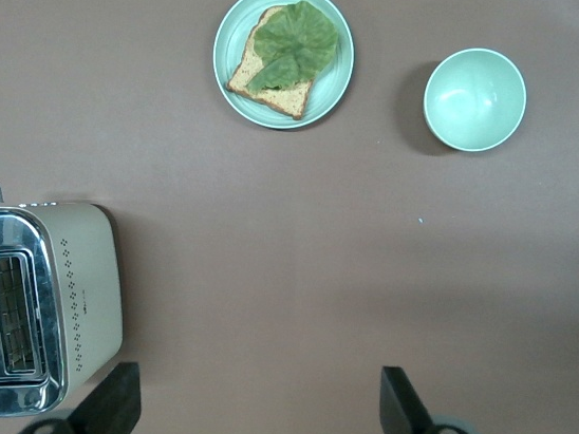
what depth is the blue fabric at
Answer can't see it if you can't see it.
can't see it
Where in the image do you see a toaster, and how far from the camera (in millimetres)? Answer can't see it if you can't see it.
(30, 308), 470 mm
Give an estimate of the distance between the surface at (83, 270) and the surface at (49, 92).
My estimate is 294 mm.
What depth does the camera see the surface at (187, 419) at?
It's 648 mm away.
